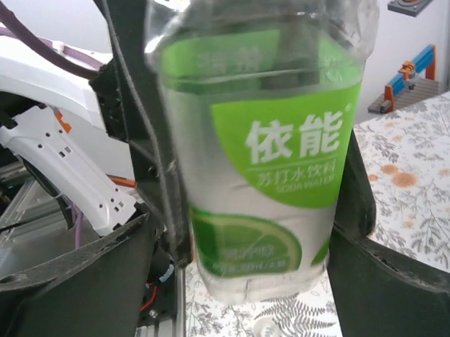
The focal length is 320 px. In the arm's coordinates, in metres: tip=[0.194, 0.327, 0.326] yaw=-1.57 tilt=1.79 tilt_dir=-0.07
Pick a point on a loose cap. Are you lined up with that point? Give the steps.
Loose cap: pixel (266, 332)
Spot straight below the gripper: below the image
Error right in the image ≈ -0.056 m
Error up in the image ≈ 0.115 m
Image right, in the arm's axes = (cos(yaw), sin(yaw)) = (cos(-1.57), sin(-1.57)) = (0.001, -1.000)
Image up, in the arm's axes = (-sin(yaw), cos(yaw)) = (1.000, 0.001)
Move = error right × image right + error up × image up = -0.056 × (0.001, -1.000) + 0.115 × (1.000, 0.001) = (0.115, 0.056) m
Target = tip + move = (0.194, 0.327) + (0.115, 0.056) = (0.309, 0.383) m
Length of the move = √(0.115² + 0.056²) = 0.128 m
Lined up (within 0.02 m)? 0.128 ≥ 0.02, so no
